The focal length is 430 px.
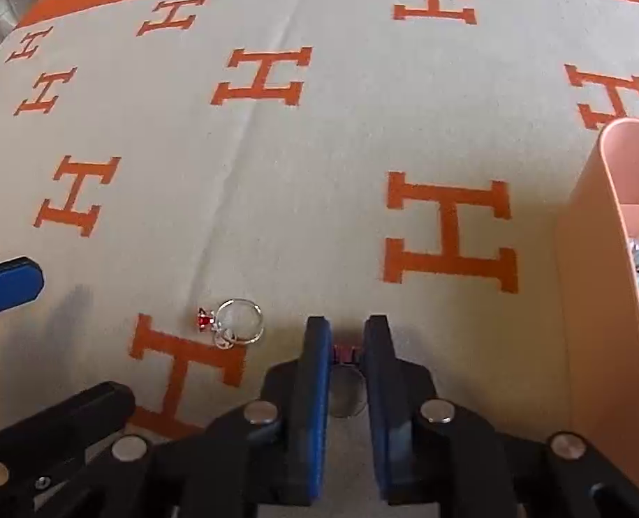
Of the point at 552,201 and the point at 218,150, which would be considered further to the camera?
the point at 218,150

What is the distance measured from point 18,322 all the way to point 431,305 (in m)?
0.18

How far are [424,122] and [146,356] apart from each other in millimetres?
143

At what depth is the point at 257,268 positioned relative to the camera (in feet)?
0.50

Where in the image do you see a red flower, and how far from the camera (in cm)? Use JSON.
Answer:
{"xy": [232, 321], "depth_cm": 14.4}

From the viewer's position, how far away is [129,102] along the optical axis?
209 millimetres

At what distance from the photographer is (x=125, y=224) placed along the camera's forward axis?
171mm

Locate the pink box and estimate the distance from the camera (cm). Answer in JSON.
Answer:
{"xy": [596, 295], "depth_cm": 9.9}

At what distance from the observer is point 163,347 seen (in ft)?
0.47

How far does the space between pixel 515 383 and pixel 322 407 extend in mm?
66

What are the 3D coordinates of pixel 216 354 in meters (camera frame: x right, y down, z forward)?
(-0.035, 0.033, 0.140)

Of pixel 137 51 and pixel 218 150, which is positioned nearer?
pixel 218 150

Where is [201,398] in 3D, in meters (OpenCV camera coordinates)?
(-0.039, 0.047, 0.134)

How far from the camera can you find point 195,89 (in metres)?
0.20

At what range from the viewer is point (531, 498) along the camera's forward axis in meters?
0.07

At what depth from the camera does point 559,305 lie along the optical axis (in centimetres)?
12.5

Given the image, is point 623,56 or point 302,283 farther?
point 623,56

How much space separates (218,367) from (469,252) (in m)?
0.09

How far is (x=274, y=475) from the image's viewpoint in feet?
0.24

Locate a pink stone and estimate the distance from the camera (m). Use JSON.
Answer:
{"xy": [346, 390], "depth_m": 0.127}
